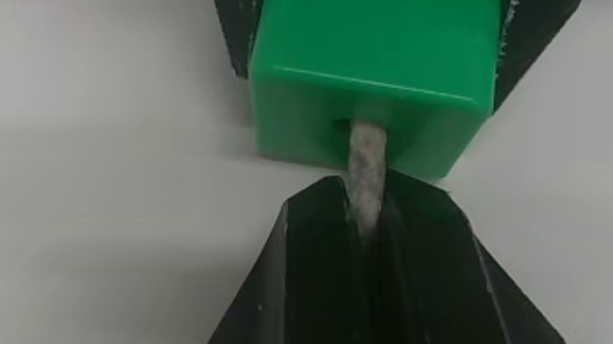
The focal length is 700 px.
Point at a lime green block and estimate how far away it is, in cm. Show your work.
Pixel: (380, 14)
Endpoints: (263, 13), (496, 46)
Span in pixels = √((496 − 263)² + (46 − 13)²) = 235 px
True span ≈ 2.8 cm
Distance = focal length × true span / span in pixels = 700 × 2.8 / 235 = 8.3 cm
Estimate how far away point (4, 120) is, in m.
0.11
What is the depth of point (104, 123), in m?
0.11
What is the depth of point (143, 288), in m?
0.10
